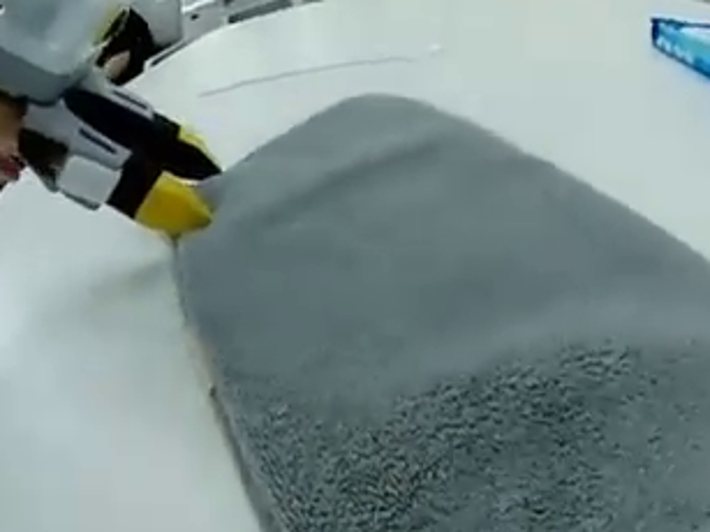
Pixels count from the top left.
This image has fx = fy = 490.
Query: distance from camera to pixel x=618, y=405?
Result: 12.1 cm from the camera.
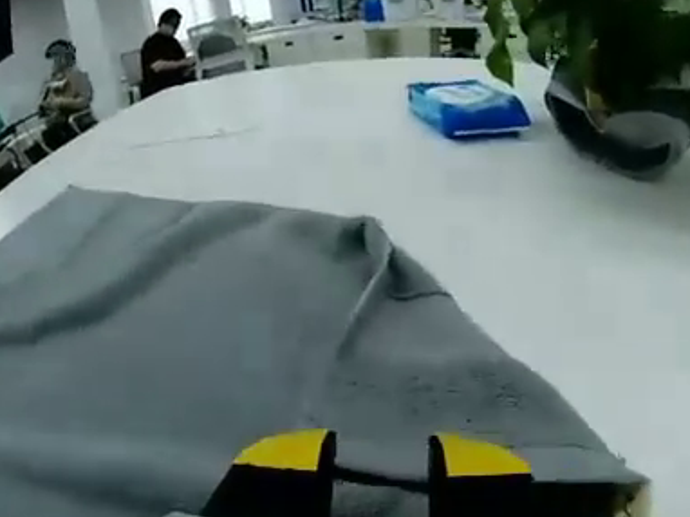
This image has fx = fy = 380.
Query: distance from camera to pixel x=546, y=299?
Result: 19.5 cm from the camera.
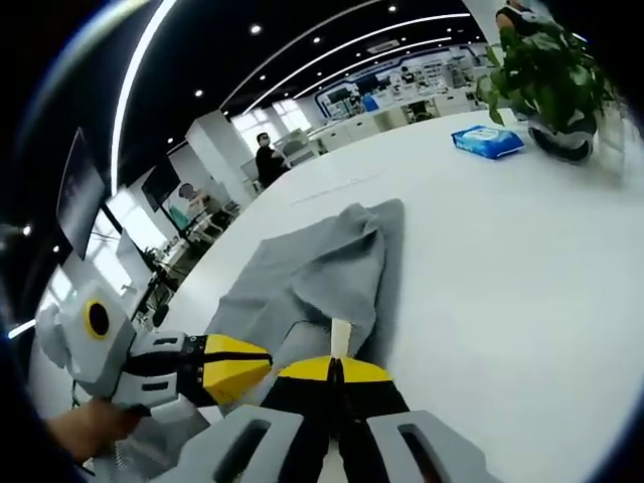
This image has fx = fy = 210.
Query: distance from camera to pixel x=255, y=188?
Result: 275.1 cm from the camera.
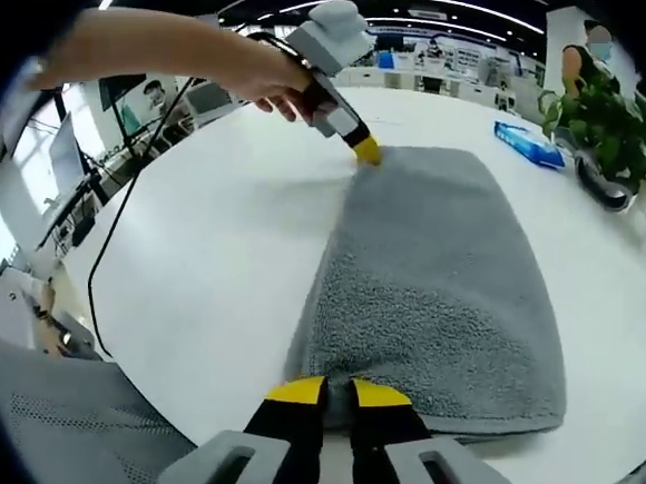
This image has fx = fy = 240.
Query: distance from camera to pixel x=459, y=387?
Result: 9.0 cm from the camera.
